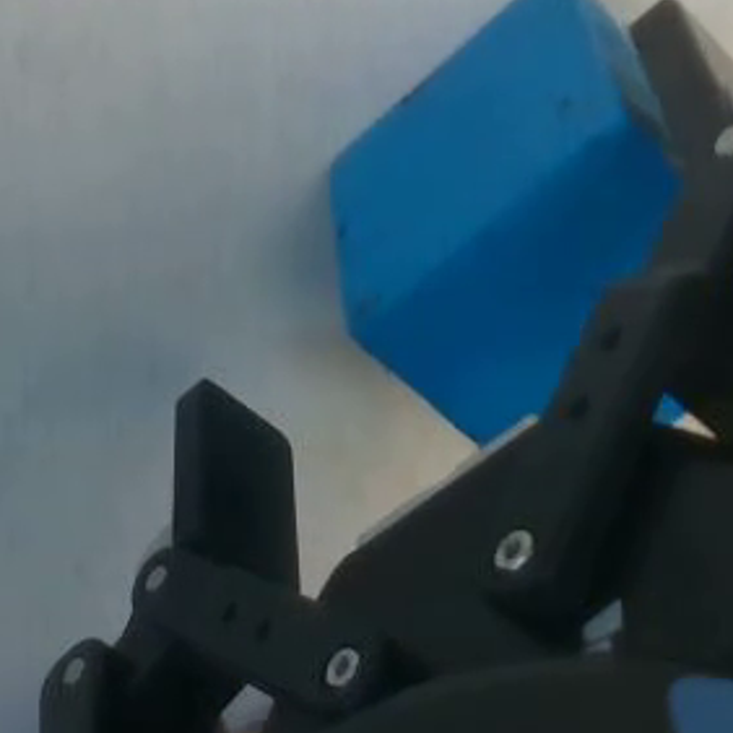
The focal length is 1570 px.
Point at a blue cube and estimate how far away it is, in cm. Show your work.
Pixel: (495, 193)
Edge pixels: (365, 347), (652, 91)
Size in pixels = sqrt((652 - 365)^2 + (347 - 91)^2) = 385 px
True size ≈ 5.3 cm
Distance = focal length * true size / size in pixels = 1570 * 5.3 / 385 = 21.6 cm
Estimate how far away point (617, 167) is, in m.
0.209
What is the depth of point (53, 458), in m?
0.308
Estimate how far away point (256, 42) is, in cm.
25.4
